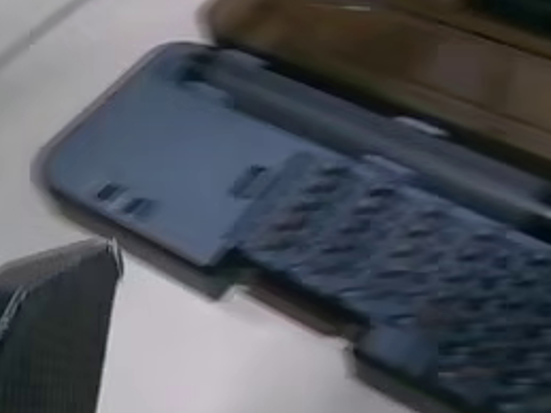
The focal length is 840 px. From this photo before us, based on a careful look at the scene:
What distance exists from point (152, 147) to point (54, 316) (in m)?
0.204

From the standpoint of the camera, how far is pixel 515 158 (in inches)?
10.17

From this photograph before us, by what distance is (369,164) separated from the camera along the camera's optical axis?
264 millimetres

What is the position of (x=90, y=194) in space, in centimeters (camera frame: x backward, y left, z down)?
(-27.1, 5.9, -0.4)

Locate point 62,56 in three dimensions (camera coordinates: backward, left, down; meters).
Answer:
(-0.332, 0.083, -0.059)

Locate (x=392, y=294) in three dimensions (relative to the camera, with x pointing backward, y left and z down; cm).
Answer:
(-23.2, -3.3, 2.4)

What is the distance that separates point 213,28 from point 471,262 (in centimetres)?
13.8

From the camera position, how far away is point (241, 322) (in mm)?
240

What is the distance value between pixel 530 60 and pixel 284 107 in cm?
8.6

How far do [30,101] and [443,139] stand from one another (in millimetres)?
155

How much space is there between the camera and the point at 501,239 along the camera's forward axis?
0.784 feet

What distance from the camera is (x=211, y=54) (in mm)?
304

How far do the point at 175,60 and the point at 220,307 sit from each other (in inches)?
4.13

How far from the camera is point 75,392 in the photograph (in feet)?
0.289

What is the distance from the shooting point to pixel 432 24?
0.301 m

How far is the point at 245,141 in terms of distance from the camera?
279mm

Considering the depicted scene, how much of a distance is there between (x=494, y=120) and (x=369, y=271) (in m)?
0.071

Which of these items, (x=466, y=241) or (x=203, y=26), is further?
(x=203, y=26)

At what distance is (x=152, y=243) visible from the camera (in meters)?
0.257
